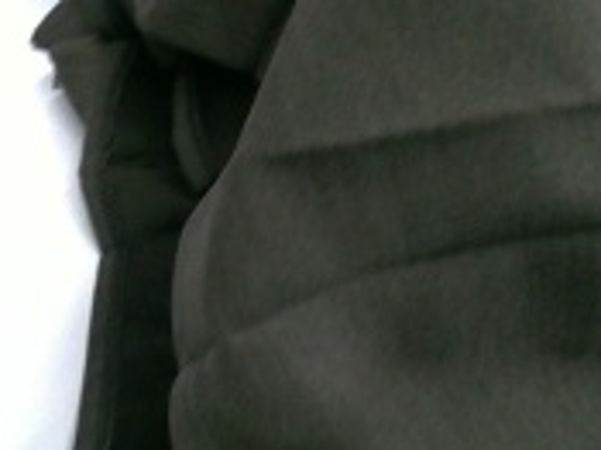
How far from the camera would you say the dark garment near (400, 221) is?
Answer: Around 0.190 m
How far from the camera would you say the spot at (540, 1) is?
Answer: Around 0.189 m
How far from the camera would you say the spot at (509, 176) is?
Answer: Around 0.187 m
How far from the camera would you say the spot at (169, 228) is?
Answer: Around 0.275 m
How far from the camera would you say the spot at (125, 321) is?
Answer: Around 0.262 m
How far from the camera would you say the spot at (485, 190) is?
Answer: Around 0.188 m
